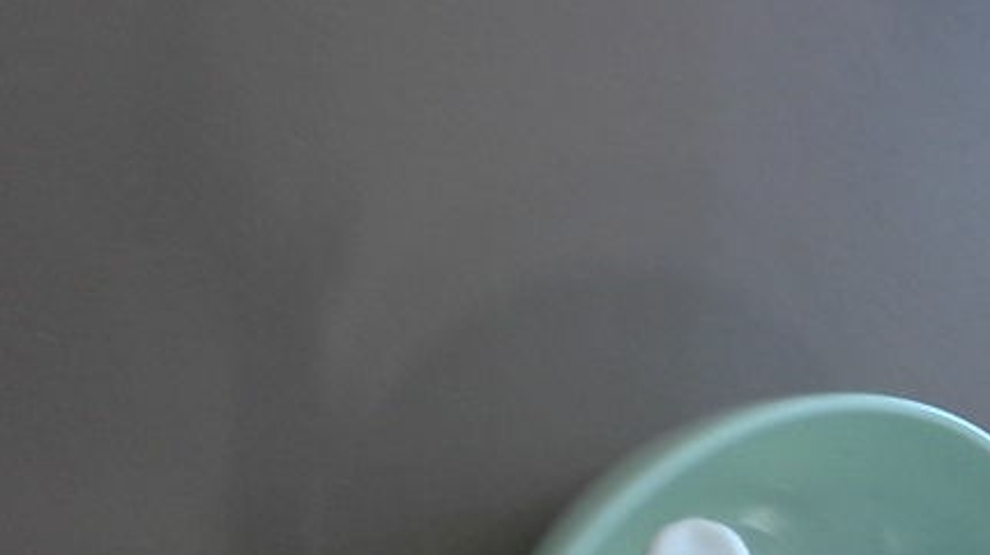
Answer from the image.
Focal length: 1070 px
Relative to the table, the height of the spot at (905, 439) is 39 millimeters.
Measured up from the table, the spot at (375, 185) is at 0 millimeters.
